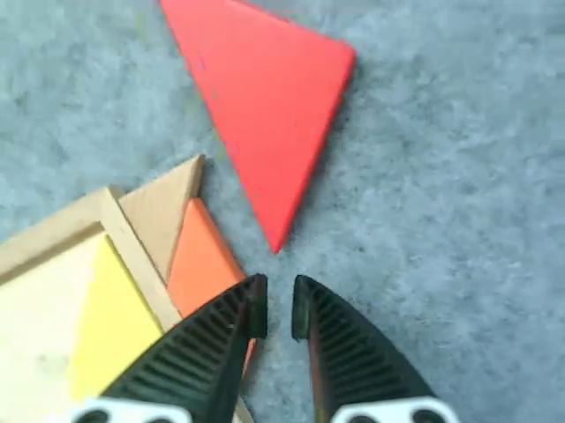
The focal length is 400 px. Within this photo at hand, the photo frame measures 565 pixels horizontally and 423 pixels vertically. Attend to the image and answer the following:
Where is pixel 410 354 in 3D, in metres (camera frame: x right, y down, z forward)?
(0.041, 0.050, 0.140)

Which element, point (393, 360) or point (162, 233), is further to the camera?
point (162, 233)

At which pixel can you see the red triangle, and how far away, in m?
[266, 98], 0.122 m

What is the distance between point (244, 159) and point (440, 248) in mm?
71

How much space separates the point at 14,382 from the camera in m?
0.171

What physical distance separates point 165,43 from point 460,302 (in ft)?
0.434

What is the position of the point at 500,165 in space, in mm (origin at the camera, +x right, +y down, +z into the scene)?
(64, -14, 122)

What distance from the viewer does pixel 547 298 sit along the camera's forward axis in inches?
5.01

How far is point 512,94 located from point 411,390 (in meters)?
0.089

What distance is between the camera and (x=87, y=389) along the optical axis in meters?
0.156

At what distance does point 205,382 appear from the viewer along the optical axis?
81 millimetres

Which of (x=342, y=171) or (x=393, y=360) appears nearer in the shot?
(x=393, y=360)

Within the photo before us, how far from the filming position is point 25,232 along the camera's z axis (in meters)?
0.151

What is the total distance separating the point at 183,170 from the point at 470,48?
0.097 metres

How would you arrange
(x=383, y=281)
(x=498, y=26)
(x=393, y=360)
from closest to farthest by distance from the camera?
(x=393, y=360)
(x=498, y=26)
(x=383, y=281)

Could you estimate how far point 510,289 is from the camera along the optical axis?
0.423 feet

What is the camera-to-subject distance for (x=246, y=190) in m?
0.129

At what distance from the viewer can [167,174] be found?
0.136 meters
